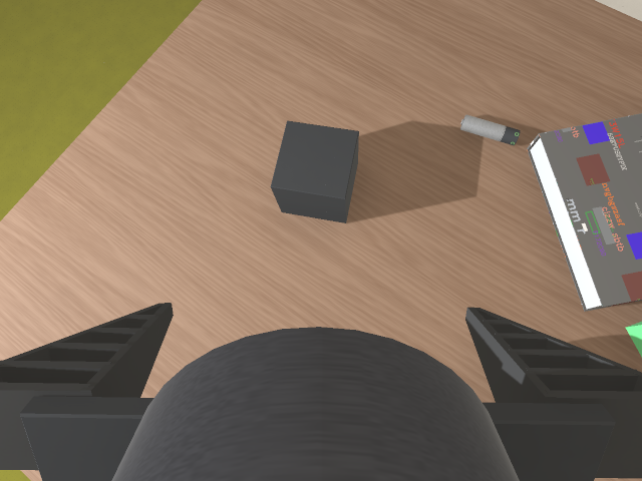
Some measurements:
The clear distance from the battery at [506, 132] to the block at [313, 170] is 9.9 cm.
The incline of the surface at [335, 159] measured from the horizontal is 0 degrees.
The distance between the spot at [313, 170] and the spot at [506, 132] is 18.3 cm.
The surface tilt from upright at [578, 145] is 90 degrees.
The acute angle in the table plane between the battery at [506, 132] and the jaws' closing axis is 21 degrees.
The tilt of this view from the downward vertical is 17 degrees.
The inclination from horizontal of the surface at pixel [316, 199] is 90 degrees.
